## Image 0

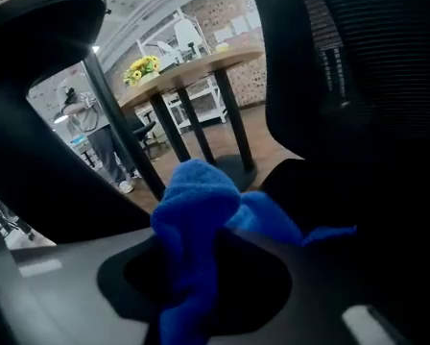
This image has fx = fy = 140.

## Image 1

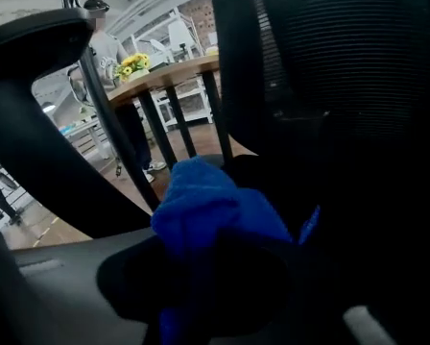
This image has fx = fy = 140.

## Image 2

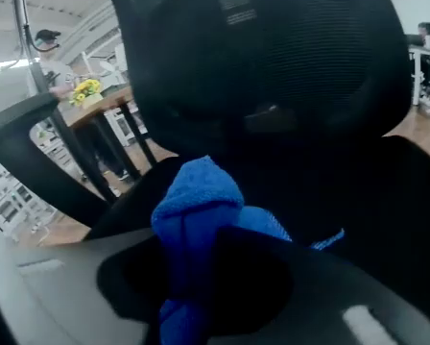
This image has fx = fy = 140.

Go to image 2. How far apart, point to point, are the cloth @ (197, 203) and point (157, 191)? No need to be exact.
18cm
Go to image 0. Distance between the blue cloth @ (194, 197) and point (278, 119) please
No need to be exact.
13cm
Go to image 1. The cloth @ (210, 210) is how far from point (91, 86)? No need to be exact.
46cm
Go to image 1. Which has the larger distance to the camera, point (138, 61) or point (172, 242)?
point (138, 61)
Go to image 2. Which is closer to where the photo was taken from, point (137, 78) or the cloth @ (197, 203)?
the cloth @ (197, 203)
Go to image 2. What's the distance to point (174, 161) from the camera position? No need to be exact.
30cm
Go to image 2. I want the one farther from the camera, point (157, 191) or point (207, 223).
point (157, 191)
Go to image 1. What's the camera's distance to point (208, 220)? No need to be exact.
9cm
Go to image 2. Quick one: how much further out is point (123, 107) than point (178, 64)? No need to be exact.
78cm
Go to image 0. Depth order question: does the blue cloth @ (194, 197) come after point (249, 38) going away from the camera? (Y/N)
N
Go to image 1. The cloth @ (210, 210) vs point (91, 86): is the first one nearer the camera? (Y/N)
Y
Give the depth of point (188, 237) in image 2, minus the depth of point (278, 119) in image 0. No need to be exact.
-7cm
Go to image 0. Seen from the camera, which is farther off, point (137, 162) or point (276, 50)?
point (137, 162)
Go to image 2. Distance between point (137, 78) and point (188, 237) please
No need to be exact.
25cm
